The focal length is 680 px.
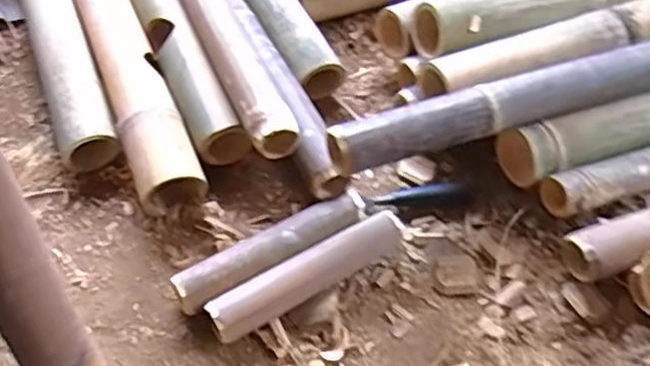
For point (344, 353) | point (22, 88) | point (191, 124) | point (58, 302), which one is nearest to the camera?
point (58, 302)

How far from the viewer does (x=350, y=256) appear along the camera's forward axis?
2.526ft

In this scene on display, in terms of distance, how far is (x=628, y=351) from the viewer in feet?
2.493

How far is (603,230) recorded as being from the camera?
0.774 metres

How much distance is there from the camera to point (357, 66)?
1022 mm

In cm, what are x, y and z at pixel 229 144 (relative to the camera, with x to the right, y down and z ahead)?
(-12.6, -5.2, 87.2)

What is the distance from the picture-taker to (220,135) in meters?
0.825

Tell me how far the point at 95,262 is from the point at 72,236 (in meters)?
0.051

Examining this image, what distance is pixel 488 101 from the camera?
772 mm

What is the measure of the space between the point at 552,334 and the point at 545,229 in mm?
130

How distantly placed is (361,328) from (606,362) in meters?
0.251

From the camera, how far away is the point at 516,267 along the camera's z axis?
0.815 metres

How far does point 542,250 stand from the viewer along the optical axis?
83.2 cm

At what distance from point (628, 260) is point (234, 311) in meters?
0.416

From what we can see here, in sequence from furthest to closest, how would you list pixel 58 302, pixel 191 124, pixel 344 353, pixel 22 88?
pixel 22 88
pixel 191 124
pixel 344 353
pixel 58 302

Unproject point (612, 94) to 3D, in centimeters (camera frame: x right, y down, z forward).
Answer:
(32.9, -10.5, 82.2)

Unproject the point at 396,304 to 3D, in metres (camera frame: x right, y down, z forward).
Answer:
(0.077, 0.135, 0.789)

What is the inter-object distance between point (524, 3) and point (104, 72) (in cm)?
55.5

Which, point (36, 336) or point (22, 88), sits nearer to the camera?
point (36, 336)

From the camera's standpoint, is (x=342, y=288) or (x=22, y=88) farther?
(x=22, y=88)

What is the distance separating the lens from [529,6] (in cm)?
88.3

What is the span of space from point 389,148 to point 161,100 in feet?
1.097

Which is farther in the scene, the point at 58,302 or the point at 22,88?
the point at 22,88
